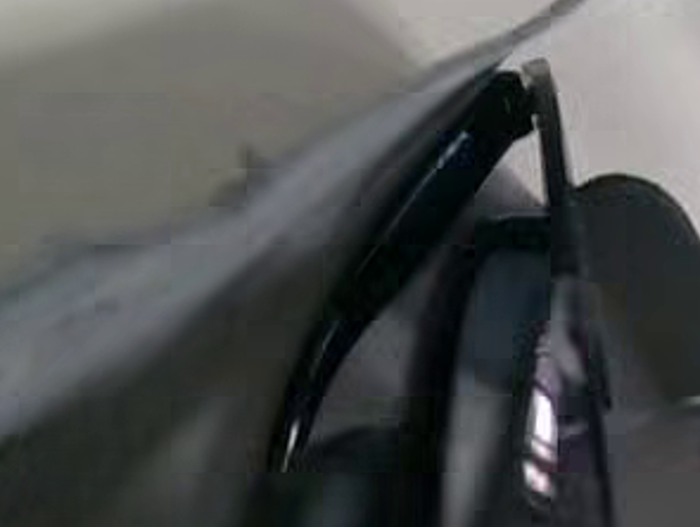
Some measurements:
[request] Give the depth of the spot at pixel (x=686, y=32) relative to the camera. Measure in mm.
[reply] 304 mm
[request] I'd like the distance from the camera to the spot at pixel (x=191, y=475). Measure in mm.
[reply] 113 mm
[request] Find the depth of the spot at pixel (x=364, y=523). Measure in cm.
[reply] 8.2 cm
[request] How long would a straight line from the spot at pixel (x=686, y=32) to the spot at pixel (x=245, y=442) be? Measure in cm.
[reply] 24.2 cm
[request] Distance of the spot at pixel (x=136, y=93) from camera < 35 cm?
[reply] yep
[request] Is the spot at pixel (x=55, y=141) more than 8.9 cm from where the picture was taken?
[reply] yep
